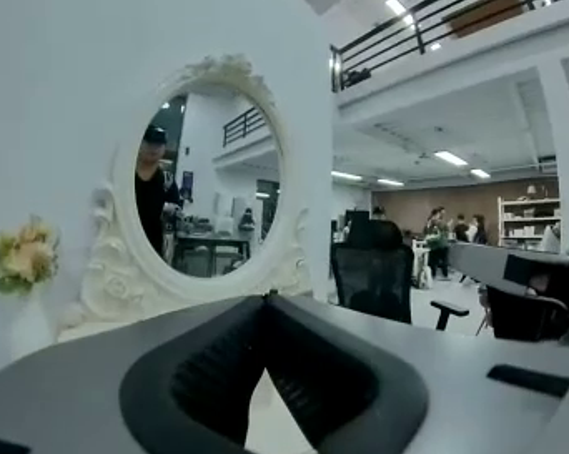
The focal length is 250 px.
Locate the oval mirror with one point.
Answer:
(205, 173)

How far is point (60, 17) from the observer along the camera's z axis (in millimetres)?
365

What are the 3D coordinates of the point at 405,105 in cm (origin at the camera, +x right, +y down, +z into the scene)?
(145.8, -137.3, 261.5)

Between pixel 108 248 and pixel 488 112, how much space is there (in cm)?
419.0

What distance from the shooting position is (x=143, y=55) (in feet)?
1.71

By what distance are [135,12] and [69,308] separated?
82.1 centimetres

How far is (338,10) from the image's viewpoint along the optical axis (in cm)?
392.3

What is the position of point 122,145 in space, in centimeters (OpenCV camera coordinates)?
(-40.7, -19.1, 53.5)

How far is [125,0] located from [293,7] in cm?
73.2

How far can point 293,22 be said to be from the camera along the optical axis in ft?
2.79

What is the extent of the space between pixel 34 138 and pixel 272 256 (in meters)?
0.74

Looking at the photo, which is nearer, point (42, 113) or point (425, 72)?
point (42, 113)

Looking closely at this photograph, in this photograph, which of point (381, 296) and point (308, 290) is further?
point (381, 296)

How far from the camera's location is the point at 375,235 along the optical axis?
5.396 feet

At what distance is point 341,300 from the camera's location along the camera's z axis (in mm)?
1581

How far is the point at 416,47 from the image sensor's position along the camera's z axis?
244.2 cm

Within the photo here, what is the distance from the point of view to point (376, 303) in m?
1.56
